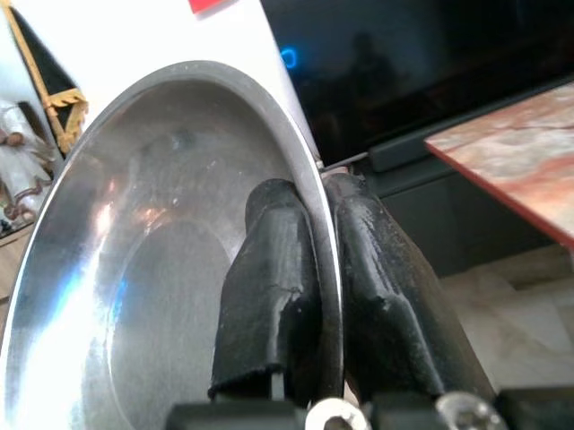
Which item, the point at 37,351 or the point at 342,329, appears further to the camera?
the point at 37,351

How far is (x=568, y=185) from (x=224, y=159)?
476 mm

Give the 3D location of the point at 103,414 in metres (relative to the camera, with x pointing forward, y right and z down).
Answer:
(0.159, -0.081, 0.089)

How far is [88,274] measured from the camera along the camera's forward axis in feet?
0.617

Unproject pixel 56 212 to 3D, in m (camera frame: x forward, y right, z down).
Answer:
(0.182, -0.118, 0.000)

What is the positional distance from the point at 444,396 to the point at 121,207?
0.170m

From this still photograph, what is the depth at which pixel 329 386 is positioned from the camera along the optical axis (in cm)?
6.5

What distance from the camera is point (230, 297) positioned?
0.062 meters

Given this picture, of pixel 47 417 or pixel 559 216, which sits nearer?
pixel 47 417

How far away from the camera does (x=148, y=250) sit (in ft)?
0.572

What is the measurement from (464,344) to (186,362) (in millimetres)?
101

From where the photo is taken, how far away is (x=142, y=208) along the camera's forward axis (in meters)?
0.179

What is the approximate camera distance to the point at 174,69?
0.440 feet

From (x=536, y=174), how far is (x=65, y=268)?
0.567 m

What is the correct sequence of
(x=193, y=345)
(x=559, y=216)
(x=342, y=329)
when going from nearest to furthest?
1. (x=342, y=329)
2. (x=193, y=345)
3. (x=559, y=216)

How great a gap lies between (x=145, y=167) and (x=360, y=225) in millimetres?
136

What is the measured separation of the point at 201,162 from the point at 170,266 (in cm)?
4.8

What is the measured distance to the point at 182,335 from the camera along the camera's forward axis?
0.461 ft

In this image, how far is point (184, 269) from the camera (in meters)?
0.151

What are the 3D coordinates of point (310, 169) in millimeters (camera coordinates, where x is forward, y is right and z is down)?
(80, 5, -9)

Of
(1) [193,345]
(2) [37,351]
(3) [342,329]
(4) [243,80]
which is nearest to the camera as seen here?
(3) [342,329]

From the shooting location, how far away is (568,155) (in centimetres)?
51.6

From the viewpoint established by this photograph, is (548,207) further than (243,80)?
Yes
